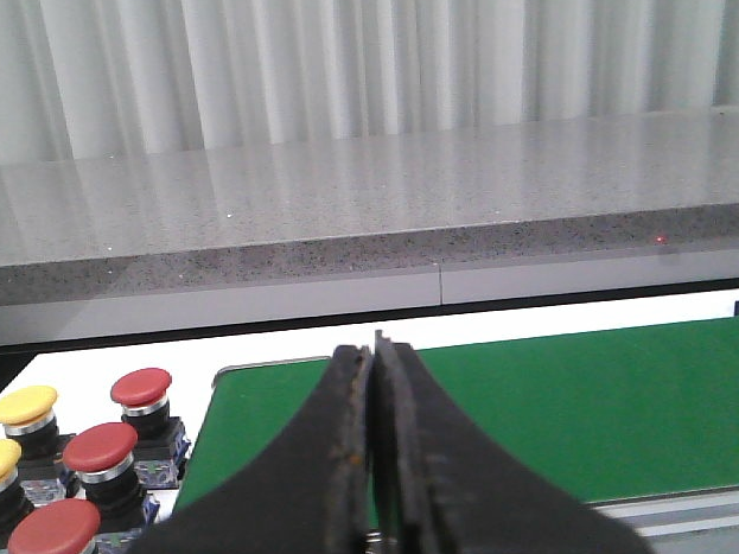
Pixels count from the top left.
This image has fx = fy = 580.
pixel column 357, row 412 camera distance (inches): 3.4
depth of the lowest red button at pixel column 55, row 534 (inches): 10.6
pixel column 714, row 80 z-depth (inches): 41.3
